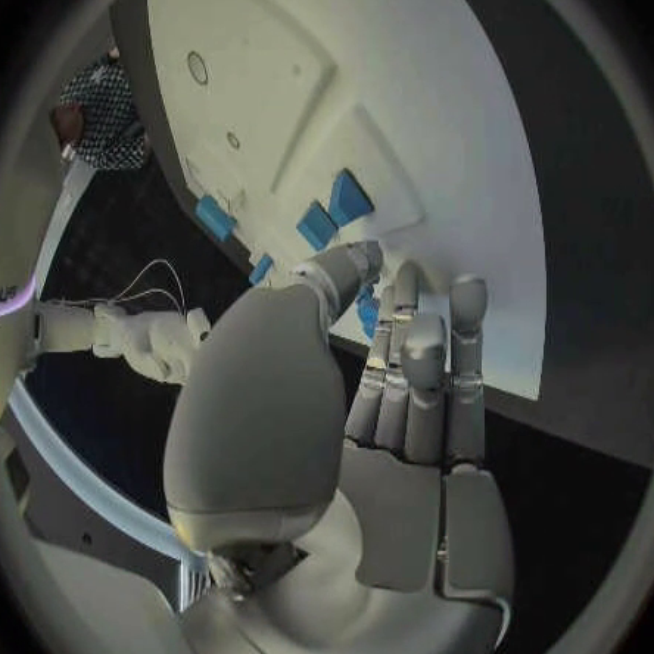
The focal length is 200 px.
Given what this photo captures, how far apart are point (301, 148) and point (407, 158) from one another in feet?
0.20

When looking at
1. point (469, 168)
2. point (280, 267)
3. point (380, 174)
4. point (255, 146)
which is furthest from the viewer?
point (280, 267)

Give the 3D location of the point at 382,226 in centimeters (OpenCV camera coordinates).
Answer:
(3.1, -4.6, 10.5)

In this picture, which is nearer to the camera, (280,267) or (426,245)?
(426,245)

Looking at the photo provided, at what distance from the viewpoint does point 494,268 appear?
7.8 centimetres

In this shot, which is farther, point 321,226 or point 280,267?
point 280,267

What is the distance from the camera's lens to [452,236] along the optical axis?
8.5 cm

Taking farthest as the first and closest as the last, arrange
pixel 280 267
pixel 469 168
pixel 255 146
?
pixel 280 267 → pixel 255 146 → pixel 469 168

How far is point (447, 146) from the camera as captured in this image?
56mm

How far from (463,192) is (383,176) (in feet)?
0.12

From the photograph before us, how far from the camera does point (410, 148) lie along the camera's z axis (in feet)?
0.22

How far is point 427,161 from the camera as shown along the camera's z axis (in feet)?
0.22

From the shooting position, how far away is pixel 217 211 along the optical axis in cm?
24.7

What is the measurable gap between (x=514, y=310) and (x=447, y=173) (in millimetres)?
74

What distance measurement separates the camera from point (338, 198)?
9.0 cm

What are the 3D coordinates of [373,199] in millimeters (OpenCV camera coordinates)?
(24, -53, 95)

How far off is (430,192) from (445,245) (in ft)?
0.09

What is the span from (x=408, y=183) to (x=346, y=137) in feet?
0.11

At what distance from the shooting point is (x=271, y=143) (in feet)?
0.34

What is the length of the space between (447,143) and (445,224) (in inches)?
1.35

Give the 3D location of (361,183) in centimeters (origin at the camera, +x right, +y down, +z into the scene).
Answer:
(1.7, -5.9, 9.2)

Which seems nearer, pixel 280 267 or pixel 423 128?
pixel 423 128

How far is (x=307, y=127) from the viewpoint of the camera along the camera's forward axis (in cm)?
8.5
